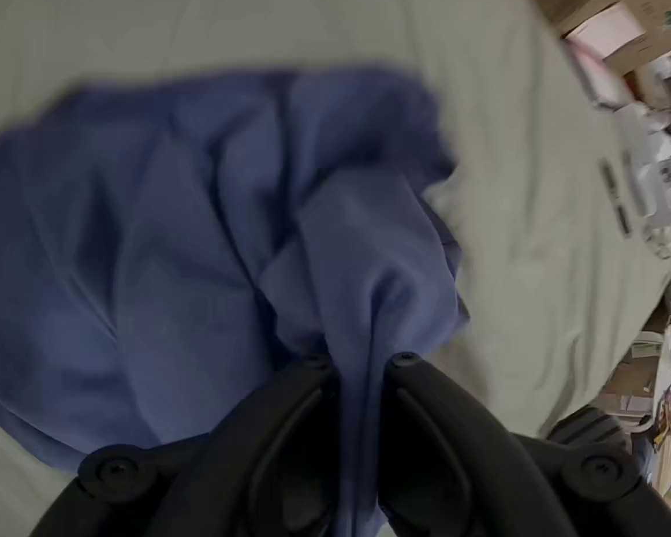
Estimate the camera's range to the point at (186, 226). Use a full sentence. Answer: Relative to the camera, the point at (186, 226) sits at a depth of 17.2 cm.
what is distance between the point at (229, 64) and the point at (186, 226)
Use a full sentence. Answer: The vector from the point at (229, 64) to the point at (186, 226) has a length of 12.6 cm.
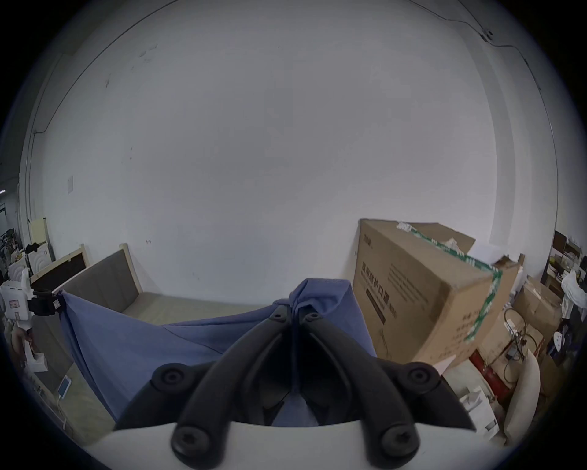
Estimate the camera's range to the point at (252, 256). Use a full sentence. Answer: Relative to the camera, the point at (252, 256) sits at a depth of 88.2 cm.
what is distance between the point at (170, 203) and the point at (171, 208)
Use a full sentence. Answer: The vector from the point at (170, 203) to the point at (171, 208) has a length of 3.1 cm.
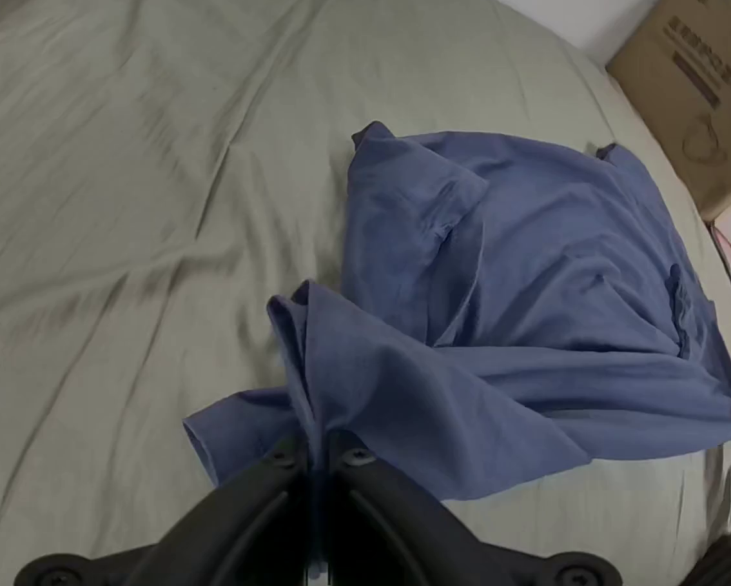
Estimate the camera's range to the point at (594, 132). Use a full sentence. Answer: Relative to the camera, the point at (594, 132) sits at a depth of 46.2 cm.
what is distance between the point at (594, 132) and the point at (331, 264)
Use a full sentence. Answer: The vector from the point at (594, 132) to the point at (331, 264) has a length of 50.8 cm.
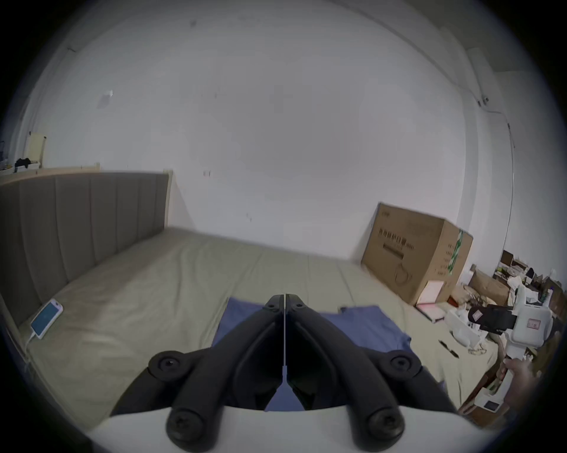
Estimate the camera's range to the point at (406, 141). Use a full sentence. Answer: Relative to the camera, the point at (406, 141) sits at a depth of 105.3 cm.
what is distance between the point at (312, 166) and the point at (265, 270)
Use a full sentence. Answer: The vector from the point at (312, 166) to the point at (265, 270) has a length of 71.6 cm.
